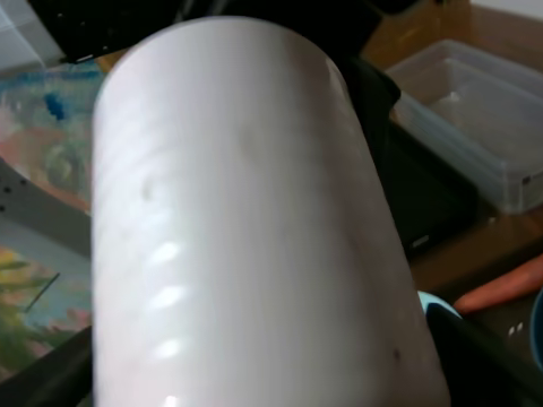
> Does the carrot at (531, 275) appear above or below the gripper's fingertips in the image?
above
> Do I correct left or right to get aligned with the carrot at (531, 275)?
right
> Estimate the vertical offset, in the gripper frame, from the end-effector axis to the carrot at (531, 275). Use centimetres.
14.7 cm down
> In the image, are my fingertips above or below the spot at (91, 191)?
below
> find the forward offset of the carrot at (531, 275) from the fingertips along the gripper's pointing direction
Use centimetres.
23.2 cm
